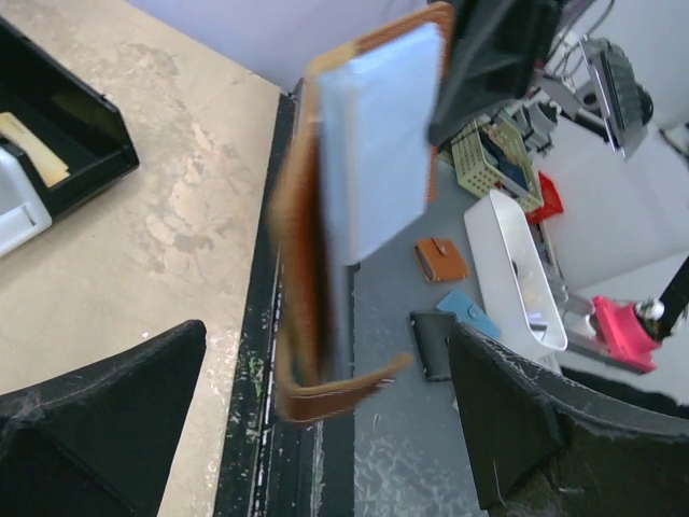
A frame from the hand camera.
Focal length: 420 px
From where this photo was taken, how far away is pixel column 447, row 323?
644 mm

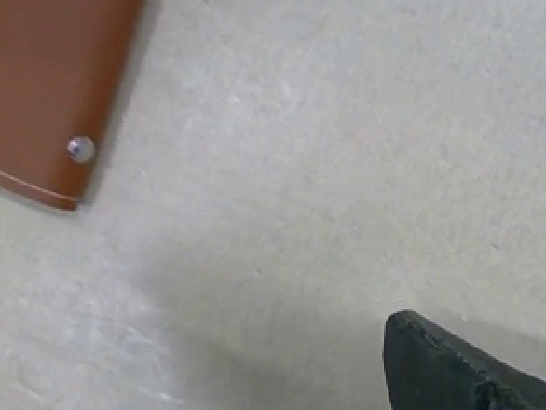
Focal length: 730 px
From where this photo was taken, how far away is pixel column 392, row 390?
147 mm

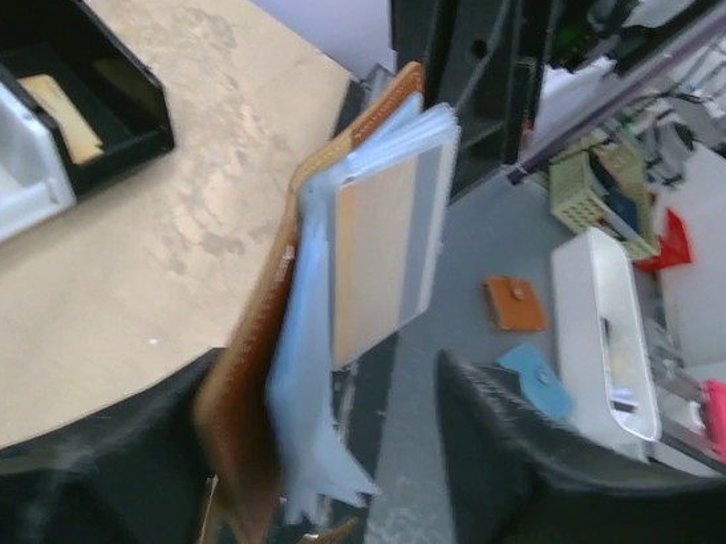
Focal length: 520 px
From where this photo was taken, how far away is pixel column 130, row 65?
477 mm

